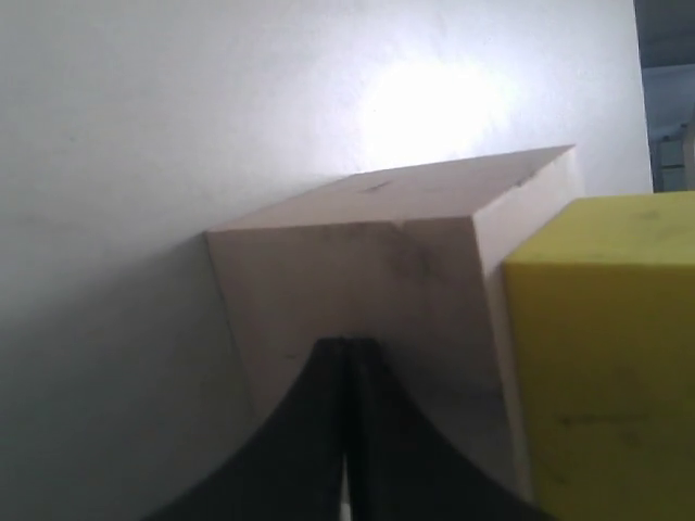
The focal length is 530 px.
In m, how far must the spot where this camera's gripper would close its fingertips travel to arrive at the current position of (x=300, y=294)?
0.024

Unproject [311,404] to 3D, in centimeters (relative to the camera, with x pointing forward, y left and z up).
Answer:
(8.7, 0.6, -2.7)

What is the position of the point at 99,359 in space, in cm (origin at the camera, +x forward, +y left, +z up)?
(12.3, 5.6, -2.8)

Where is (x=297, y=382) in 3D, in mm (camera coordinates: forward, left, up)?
(94, 9, -26)

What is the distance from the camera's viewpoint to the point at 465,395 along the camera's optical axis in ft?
0.351

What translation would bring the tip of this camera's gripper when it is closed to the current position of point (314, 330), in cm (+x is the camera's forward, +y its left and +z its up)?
(1.1, 0.9, 0.9)

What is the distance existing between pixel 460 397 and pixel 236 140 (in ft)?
0.317

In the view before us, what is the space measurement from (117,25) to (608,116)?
1.802ft

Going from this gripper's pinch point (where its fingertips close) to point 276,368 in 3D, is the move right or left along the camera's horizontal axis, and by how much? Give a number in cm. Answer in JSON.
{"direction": "left", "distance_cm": 2.0}

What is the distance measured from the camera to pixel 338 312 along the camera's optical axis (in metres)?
0.123

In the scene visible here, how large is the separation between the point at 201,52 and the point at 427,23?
14.2cm

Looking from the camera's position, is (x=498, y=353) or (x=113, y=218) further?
(x=113, y=218)

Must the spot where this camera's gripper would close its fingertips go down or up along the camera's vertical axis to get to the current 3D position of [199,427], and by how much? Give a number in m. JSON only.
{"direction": "down", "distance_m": 0.019}

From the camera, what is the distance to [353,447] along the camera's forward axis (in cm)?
9.5

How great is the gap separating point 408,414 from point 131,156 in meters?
0.091

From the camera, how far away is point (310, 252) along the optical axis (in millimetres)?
123

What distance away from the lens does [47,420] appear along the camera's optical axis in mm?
114

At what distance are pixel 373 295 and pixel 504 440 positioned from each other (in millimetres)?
38

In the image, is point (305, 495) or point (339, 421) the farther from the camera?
point (339, 421)

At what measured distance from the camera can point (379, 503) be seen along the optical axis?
0.061 metres

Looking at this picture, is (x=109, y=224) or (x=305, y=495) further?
(x=109, y=224)

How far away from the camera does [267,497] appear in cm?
6.1

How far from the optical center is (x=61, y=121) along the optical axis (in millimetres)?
119

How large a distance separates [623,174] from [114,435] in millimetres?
627

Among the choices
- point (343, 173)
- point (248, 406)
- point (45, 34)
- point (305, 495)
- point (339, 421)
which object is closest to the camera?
point (305, 495)

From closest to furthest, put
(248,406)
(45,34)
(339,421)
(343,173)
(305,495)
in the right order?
(305,495)
(339,421)
(45,34)
(248,406)
(343,173)

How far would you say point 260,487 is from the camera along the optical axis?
6.4cm
